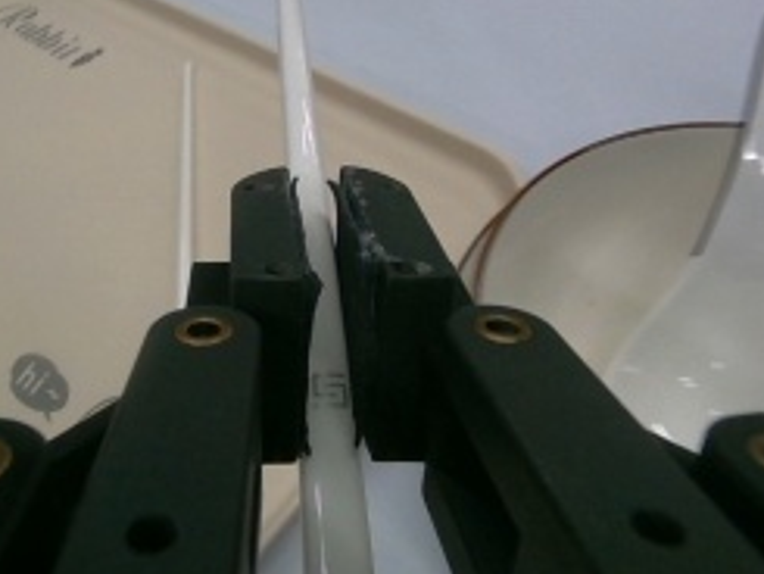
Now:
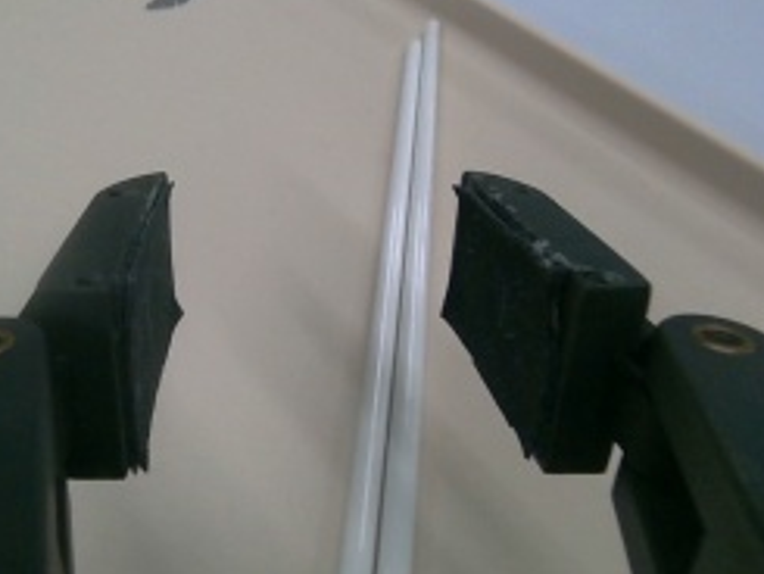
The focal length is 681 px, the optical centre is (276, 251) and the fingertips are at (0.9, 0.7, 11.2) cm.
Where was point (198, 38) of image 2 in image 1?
[98, 82]
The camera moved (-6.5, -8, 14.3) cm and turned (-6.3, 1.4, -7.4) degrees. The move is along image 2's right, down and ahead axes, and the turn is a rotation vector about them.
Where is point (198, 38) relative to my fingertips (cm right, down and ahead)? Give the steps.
Match in image 1: (98, 82)
Lens distortion: small
With the camera's turn undone = (98, 82) rotated by (6.3, -1.4, 7.4) degrees = (103, -25)
Disparity in x = 103 - 198 = -95 px
Pixels from centre = 103 - 276 = -173 px
Depth = (focal length · move right - pixels from centre · move ahead) / disparity = (681 · (-6.5) - (-173) · 14.3) / (-95) = (-4426.5 - (-2473.9)) / (-95) = -1952.6 / (-95) = 20.6 cm
Right of the camera = (x - centre x) · depth / focal length = (198 - 276) · 20.6 / 681 = -2.4 cm
Down from the camera = (y - centre y) · depth / focal length = (38 - 251) · 20.6 / 681 = -6.4 cm
From the fingertips = (right, down, depth) - fingertips = (-2.4, -6.4, 20.6) - (0.9, 0.7, 11.2) = (-3.3, -7.1, 9.4) cm
Between the fingers? no
